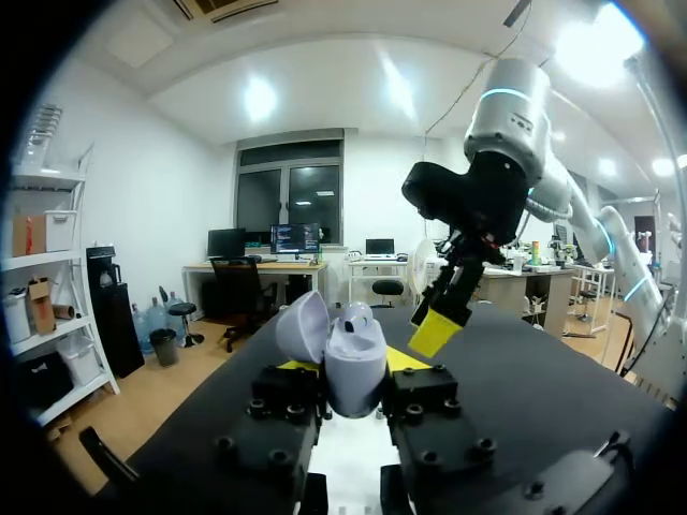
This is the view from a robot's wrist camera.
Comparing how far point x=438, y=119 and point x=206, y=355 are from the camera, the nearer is point x=206, y=355.
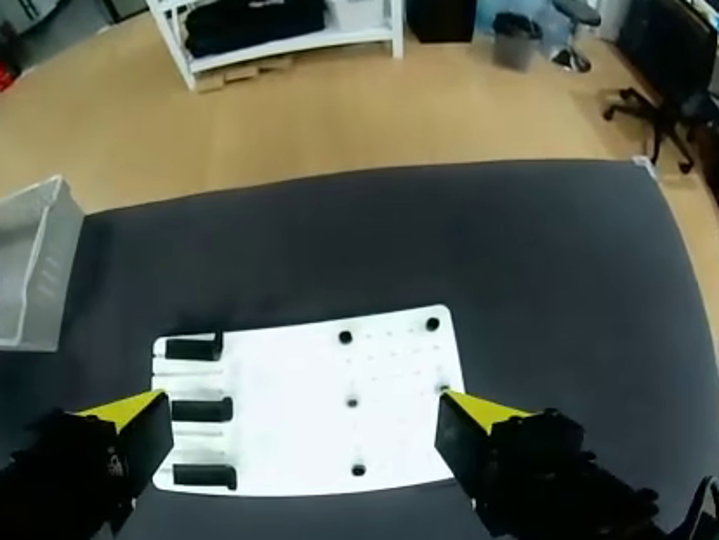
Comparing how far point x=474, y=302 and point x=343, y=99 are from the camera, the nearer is point x=474, y=302.
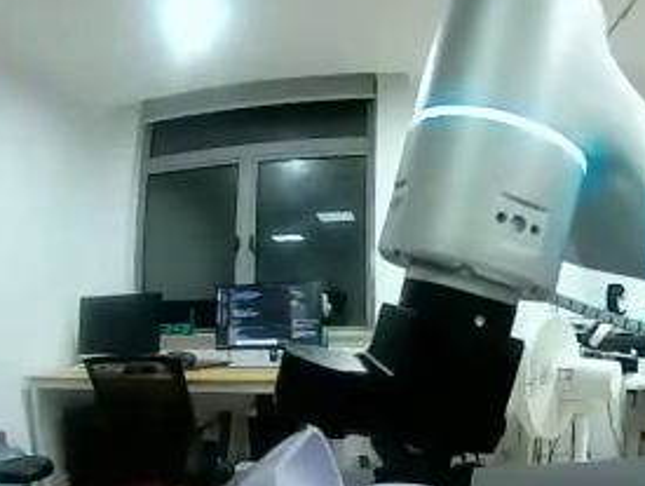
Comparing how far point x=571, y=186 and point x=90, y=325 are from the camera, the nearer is point x=571, y=186.
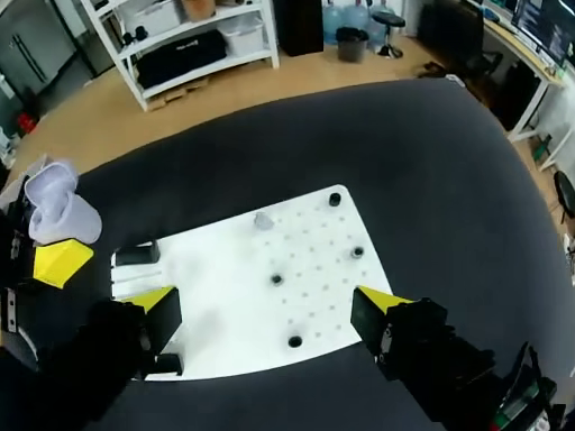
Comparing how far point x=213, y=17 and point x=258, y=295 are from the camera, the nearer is point x=258, y=295.
